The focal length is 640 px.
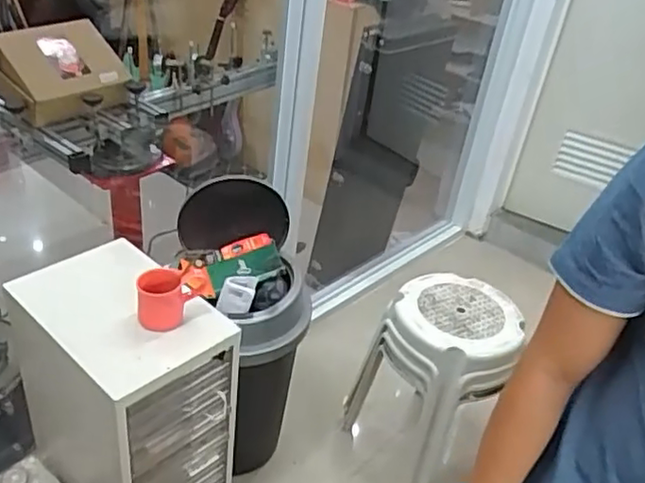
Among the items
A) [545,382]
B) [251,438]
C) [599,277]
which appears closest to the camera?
[599,277]

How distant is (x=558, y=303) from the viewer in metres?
0.748

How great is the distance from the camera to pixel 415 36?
206.3 centimetres

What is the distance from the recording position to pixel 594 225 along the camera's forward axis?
70.1 centimetres

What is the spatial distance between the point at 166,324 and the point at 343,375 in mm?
1039

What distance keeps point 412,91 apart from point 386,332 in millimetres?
1434

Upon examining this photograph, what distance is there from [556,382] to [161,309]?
2.317ft

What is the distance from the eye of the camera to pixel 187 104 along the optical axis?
1937 mm

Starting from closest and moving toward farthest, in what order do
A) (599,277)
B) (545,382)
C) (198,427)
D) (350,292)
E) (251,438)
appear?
(599,277), (545,382), (198,427), (251,438), (350,292)

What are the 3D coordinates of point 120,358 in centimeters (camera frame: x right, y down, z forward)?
(-36.5, 21.0, 111.7)

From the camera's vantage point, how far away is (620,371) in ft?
2.424

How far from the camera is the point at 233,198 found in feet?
4.959

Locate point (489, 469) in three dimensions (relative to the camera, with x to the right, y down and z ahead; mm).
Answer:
(212, 293, 829)

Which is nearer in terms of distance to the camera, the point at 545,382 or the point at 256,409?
the point at 545,382

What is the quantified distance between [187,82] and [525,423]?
4.987 feet

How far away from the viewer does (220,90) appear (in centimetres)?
199.9

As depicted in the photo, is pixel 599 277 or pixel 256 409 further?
pixel 256 409

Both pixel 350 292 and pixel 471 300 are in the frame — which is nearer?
pixel 471 300

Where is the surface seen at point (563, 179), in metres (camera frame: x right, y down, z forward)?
(0.972, -0.249, 2.705)

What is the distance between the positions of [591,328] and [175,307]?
28.94 inches

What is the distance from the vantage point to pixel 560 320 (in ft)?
2.448

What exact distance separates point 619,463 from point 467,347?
773mm

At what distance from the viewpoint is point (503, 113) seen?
2.648 metres
